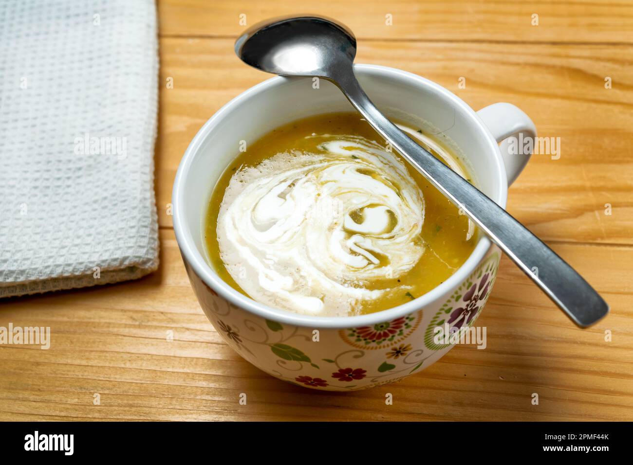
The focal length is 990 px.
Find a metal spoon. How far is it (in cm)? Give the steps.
Location: (337, 67)
Edges: (266, 21), (600, 317)
Span in pixels = sqrt((600 - 266)^2 + (317 - 21)^2) = 446 px
Real span: about 16.2 cm
Distance = focal length * real span / span in pixels = 990 * 16.2 / 446 = 36.0 cm
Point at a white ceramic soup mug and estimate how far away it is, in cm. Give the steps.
Location: (364, 332)
Edges: (251, 361), (448, 92)
Span in pixels = sqrt((448 - 251)^2 + (361 - 92)^2) = 333 px
Real span: about 11.5 cm
Distance = focal length * real span / span in pixels = 990 * 11.5 / 333 = 34.2 cm
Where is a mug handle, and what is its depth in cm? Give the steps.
Location: (508, 128)
Edges: (500, 103), (519, 173)
Span in pixels = sqrt((519 - 500)^2 + (173 - 103)^2) = 73 px
Real span: about 2.7 cm
Distance = focal length * real span / span in pixels = 990 * 2.7 / 73 = 36.6 cm
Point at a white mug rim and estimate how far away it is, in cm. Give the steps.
Location: (326, 320)
Edges: (179, 244), (506, 186)
Span in pixels = sqrt((506 - 179)^2 + (244 - 186)^2) = 332 px
Real span: about 11.0 cm
Distance = focal length * real span / span in pixels = 990 * 11.0 / 332 = 32.8 cm
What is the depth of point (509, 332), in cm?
38.9
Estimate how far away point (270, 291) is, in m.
0.350
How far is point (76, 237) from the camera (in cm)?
41.4
